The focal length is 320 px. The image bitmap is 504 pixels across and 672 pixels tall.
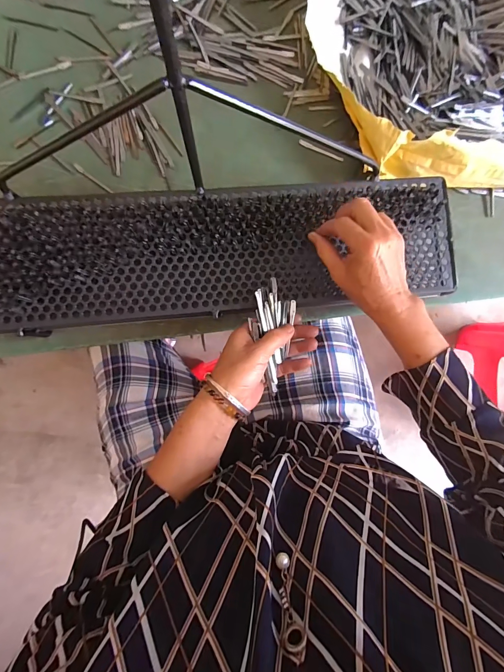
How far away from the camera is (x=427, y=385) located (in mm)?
323

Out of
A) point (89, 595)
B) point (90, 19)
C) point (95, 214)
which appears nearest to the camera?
point (89, 595)

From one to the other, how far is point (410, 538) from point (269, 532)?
108 mm

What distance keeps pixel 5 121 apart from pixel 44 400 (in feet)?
2.690

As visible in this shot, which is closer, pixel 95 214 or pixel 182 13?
pixel 95 214

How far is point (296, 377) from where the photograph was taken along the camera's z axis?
485mm

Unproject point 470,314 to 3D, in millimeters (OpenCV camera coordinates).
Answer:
(787, -77, 1105)

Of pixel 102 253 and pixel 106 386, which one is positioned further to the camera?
pixel 106 386

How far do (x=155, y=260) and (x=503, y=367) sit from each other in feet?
4.224

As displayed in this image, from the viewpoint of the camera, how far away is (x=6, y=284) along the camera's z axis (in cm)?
36.6

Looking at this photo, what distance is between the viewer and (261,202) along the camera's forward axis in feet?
1.217

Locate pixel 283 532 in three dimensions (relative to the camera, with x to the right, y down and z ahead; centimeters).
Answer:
(2.6, 15.6, 25.7)

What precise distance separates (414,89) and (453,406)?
44.5 cm

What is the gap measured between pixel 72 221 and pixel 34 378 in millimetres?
879

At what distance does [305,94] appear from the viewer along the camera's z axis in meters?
0.452

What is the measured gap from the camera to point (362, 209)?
1.034ft

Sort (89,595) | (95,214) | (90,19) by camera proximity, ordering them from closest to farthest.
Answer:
(89,595) → (95,214) → (90,19)

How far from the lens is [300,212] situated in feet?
1.231

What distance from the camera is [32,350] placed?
0.441 m

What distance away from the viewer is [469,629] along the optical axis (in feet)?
0.581

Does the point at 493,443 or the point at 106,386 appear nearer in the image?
the point at 493,443

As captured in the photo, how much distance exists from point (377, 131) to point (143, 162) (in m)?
0.309

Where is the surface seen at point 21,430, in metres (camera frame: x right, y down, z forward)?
(-0.675, 0.278, 1.010)
